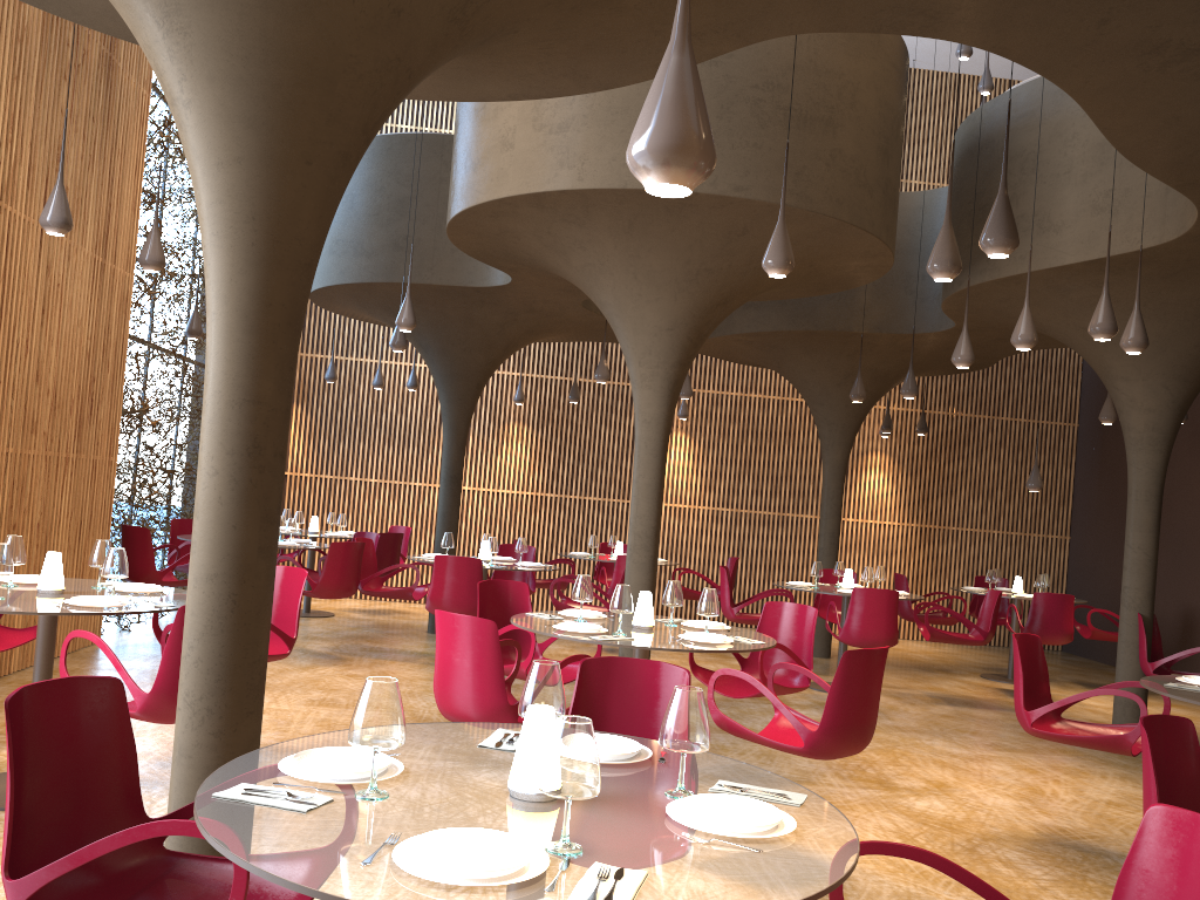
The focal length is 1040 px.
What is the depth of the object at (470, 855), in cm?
220.0
